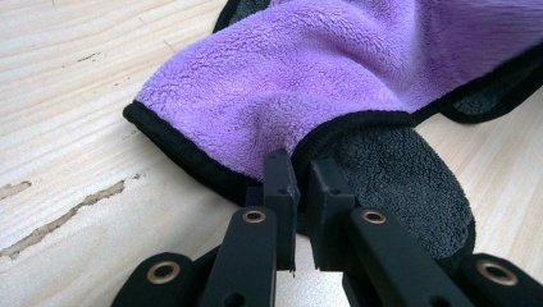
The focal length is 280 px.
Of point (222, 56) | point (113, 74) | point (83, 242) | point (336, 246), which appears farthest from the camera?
point (113, 74)

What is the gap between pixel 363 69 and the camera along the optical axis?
0.15 metres

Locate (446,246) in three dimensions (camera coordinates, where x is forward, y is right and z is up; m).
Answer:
(0.118, 0.075, -0.040)

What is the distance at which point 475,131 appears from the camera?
19.6 centimetres

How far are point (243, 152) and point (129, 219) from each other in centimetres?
5.8

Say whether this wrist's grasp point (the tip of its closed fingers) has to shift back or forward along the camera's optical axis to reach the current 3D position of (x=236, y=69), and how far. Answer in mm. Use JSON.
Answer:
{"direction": "forward", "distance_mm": 23}

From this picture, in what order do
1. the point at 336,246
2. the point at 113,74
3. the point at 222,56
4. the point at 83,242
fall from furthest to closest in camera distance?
the point at 113,74 > the point at 222,56 > the point at 83,242 > the point at 336,246

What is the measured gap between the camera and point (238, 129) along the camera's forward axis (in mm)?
121

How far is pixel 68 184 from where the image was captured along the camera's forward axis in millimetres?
123

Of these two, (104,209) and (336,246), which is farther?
(104,209)

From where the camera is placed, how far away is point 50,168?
12.5 centimetres

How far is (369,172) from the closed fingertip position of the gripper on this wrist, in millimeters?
41

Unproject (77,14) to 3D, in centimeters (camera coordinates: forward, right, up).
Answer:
(17.4, -12.3, 8.8)

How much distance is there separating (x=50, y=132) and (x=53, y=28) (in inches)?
2.97

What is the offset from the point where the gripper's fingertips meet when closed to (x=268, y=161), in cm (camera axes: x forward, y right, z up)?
(-1.9, -1.1, 0.5)

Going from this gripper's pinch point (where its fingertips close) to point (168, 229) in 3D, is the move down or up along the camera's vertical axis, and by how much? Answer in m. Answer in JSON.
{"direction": "down", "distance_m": 0.026}

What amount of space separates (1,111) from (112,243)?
0.288ft

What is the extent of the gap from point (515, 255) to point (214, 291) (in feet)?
0.59

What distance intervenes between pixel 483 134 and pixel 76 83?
26.1cm

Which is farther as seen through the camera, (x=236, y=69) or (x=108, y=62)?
(x=108, y=62)

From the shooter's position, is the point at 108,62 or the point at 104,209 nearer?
the point at 104,209

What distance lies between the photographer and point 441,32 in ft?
0.51

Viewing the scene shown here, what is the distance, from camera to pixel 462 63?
0.15 m

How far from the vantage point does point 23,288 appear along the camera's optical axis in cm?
10.2

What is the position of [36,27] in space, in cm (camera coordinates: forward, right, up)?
(16.2, -13.8, 7.4)

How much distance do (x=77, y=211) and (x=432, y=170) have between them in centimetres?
16.5

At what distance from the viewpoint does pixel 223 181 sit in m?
0.11
